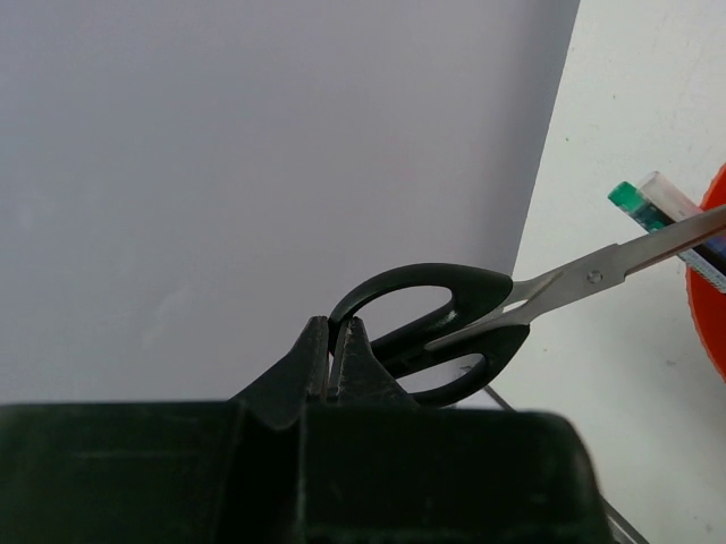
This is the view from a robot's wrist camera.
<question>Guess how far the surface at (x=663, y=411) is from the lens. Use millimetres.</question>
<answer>Roughly 301 mm</answer>
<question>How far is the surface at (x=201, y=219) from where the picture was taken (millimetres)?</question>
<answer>Roughly 335 mm</answer>
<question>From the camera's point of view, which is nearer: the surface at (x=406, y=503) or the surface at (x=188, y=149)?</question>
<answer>The surface at (x=406, y=503)</answer>
